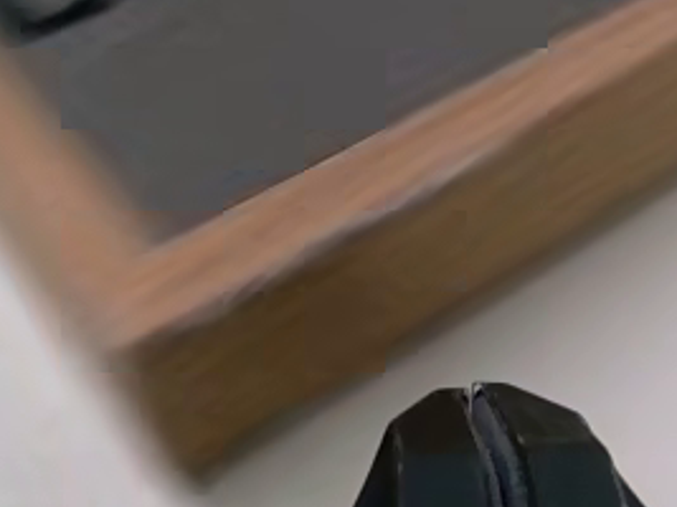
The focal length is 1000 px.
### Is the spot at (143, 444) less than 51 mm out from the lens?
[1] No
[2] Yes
[1] No

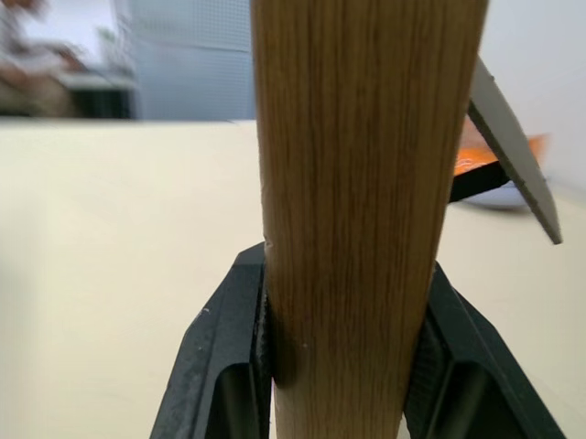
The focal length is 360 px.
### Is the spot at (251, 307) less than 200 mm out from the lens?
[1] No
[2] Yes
[2] Yes

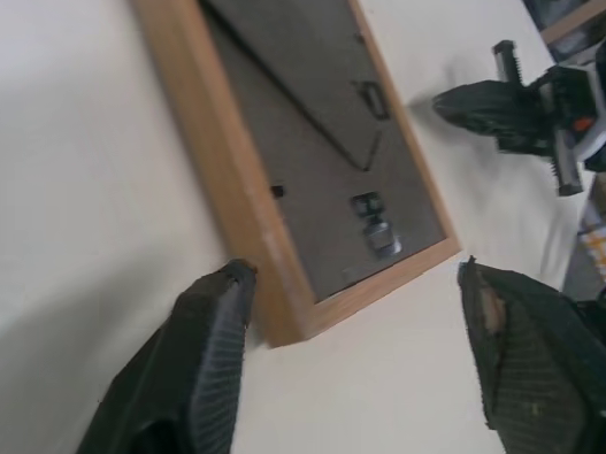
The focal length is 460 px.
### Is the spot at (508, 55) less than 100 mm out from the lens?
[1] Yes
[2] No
[2] No

